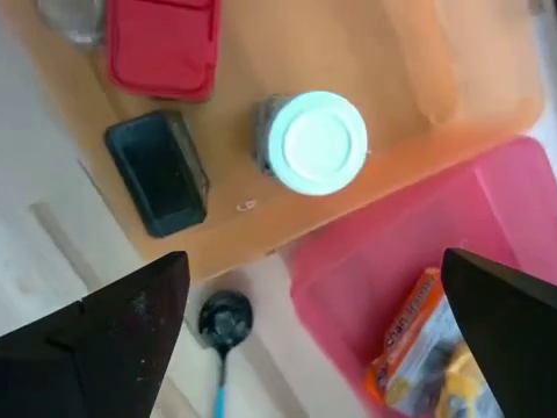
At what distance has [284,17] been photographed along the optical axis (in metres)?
0.250

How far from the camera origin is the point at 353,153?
16.5cm

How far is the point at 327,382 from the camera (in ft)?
1.062

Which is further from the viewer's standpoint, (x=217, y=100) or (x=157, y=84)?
(x=217, y=100)

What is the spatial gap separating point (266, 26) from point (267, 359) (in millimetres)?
251

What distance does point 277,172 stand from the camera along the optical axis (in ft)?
0.541

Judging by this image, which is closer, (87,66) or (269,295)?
(87,66)

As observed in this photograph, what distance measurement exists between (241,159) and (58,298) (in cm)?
16.4

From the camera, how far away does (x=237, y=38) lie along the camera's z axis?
9.81 inches

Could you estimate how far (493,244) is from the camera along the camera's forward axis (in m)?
0.313

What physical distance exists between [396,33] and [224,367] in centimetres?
28.1

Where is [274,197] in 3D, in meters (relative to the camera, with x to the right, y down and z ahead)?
(-0.003, -0.008, 0.278)

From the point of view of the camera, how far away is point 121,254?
272mm

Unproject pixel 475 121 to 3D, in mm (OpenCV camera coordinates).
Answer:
(141, -63, 267)

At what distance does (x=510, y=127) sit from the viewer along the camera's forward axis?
235 mm

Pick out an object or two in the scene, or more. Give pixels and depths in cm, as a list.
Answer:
- orange tray (431, 70): 27.2 cm
- red-lidded jar (164, 47): 16.9 cm
- white-lidded jar (318, 142): 16.3 cm

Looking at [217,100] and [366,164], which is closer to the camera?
[217,100]

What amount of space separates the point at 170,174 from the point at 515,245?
285mm
